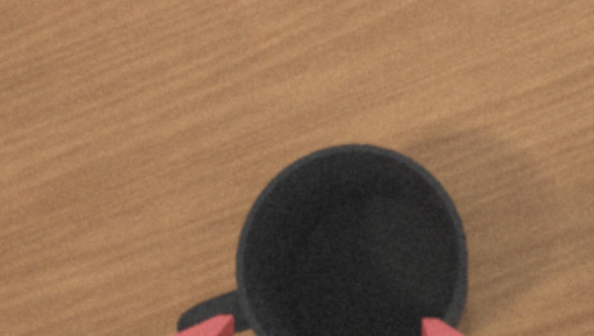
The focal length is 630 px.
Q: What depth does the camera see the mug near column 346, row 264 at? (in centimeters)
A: approx. 30.5 cm
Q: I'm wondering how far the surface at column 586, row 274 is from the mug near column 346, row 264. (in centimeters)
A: approx. 11.1 cm
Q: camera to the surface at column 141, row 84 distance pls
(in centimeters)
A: approx. 36.7 cm
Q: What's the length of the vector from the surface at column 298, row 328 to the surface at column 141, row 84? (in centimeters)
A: approx. 16.8 cm
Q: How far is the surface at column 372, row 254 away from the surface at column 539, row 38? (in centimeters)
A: approx. 14.2 cm
